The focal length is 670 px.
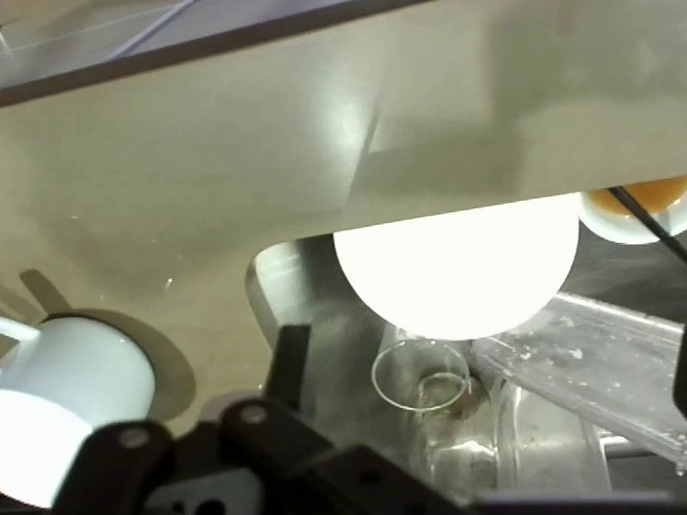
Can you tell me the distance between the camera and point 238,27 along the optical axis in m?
0.302

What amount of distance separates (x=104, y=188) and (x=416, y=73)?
16.3 centimetres

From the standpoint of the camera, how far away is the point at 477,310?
1.539 ft

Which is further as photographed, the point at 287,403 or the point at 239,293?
the point at 239,293

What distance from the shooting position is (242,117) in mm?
302

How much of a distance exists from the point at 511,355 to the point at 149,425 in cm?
41.8

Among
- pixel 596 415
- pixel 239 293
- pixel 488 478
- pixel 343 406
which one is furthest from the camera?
pixel 488 478

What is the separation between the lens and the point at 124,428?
108 millimetres

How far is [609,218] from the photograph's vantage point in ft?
1.440

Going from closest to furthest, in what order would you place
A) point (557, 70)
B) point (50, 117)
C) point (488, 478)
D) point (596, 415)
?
point (557, 70), point (50, 117), point (596, 415), point (488, 478)

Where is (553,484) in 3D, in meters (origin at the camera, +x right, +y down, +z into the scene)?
(0.154, 0.167, 0.481)

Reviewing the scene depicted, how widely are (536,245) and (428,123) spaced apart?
0.185 metres

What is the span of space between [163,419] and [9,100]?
0.683ft

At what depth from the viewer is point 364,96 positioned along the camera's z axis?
287 mm

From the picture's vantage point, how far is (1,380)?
0.335m

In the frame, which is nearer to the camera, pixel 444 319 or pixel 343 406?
pixel 444 319

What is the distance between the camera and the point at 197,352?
38.9 cm

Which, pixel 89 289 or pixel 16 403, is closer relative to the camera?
pixel 16 403

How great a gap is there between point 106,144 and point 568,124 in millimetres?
208

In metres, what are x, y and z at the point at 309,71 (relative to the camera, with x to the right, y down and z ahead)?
(-0.014, -0.078, 0.285)

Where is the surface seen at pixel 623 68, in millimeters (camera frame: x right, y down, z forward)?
(109, -74, 262)

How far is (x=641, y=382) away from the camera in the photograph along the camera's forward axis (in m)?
0.439

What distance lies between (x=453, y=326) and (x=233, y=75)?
257 mm
